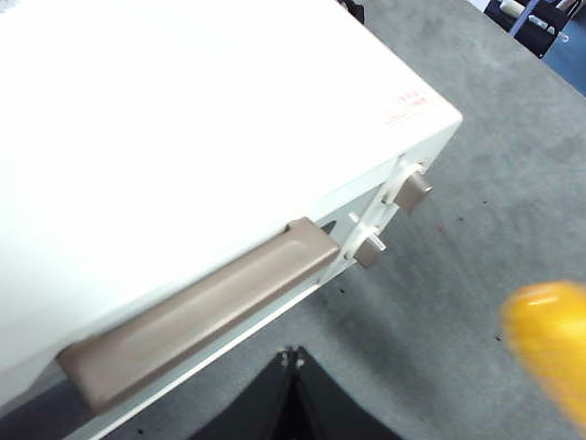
- How far should the end effector advance along its axis to be level with the corn at x=579, y=361 (mm)?
- roughly 94 mm
- quick check: the corn at x=579, y=361 left or right of the tool tip
- right
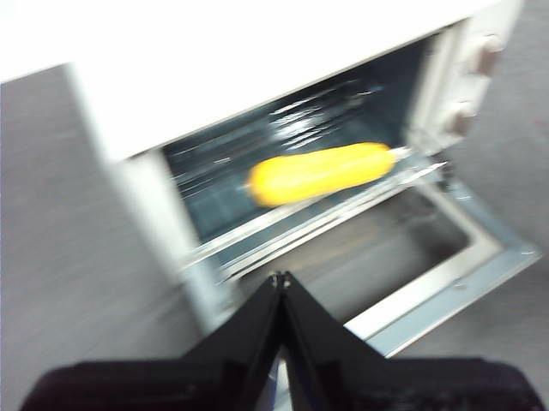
- How far should the end effector advance along its axis to be level with the corn at x=322, y=172 (mm)?
- roughly 233 mm
- quick check: the corn at x=322, y=172 left or right of the tool tip
- right
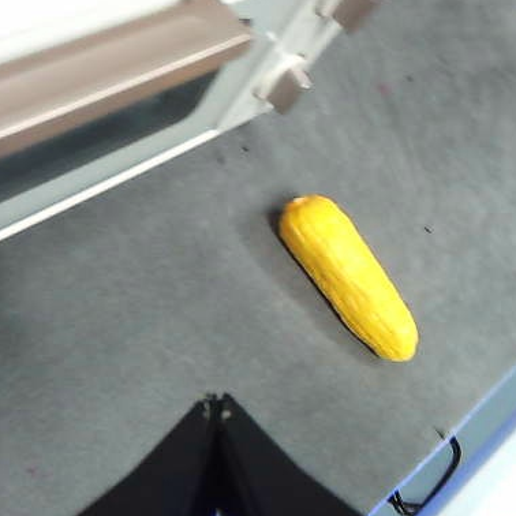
- How far should the end effector advance along its axis to be level with the corn at x=347, y=277 (mm)?
- roughly 288 mm
- quick check: the corn at x=347, y=277 left or right of the tool tip
- right
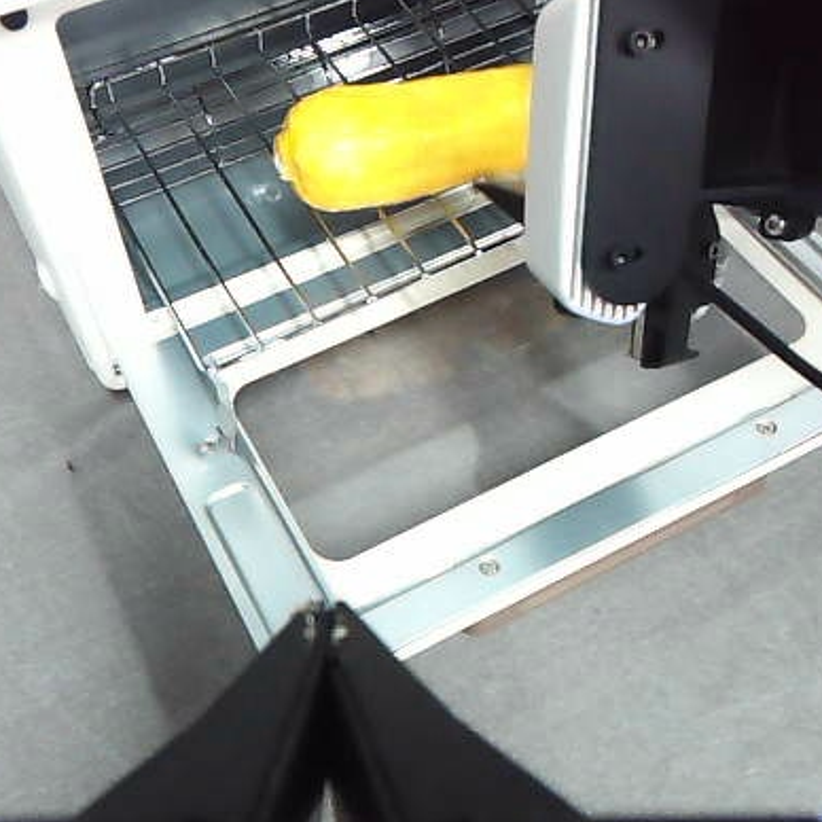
- How far should the end effector advance along its axis to be level with the corn at x=405, y=136 (mm)?
- roughly 229 mm
- quick check: the corn at x=405, y=136 left or right of the tool tip
- right
